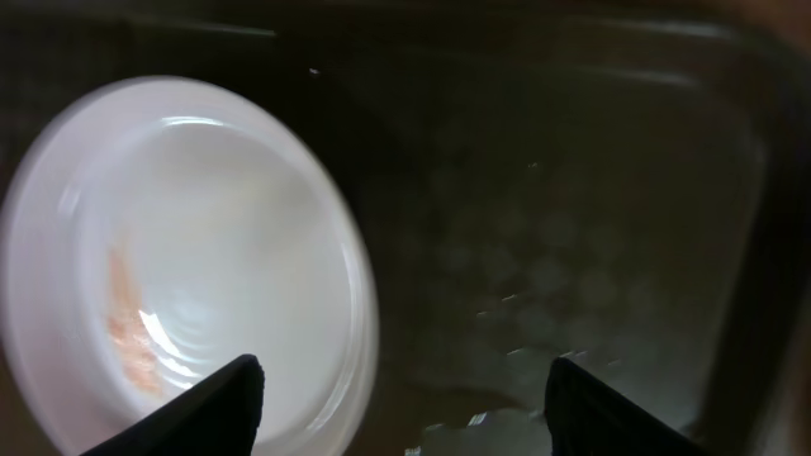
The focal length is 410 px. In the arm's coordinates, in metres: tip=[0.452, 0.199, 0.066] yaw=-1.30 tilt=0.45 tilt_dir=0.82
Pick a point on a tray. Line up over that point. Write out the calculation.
Tray: at (569, 228)
Where the gripper would land: (447, 304)
Error right in the picture ≈ 0.045 m
Error up in the picture ≈ 0.032 m
Picture right, in the arm's axes = (cos(yaw), sin(yaw)) = (cos(-1.30), sin(-1.30)) = (0.267, -0.964)
Picture up, in the arm's axes = (-sin(yaw), cos(yaw)) = (0.964, 0.267)
Move = error right * picture right + error up * picture up = 0.045 * (0.267, -0.964) + 0.032 * (0.964, 0.267) = (0.043, -0.035) m
Goal = tip + move = (0.452, 0.199) + (0.043, -0.035) = (0.495, 0.164) m
Length of the move = sqrt(0.043^2 + (-0.035)^2) = 0.055 m
Lined up to begin with (within 0.02 m)? 0.055 >= 0.02, so no
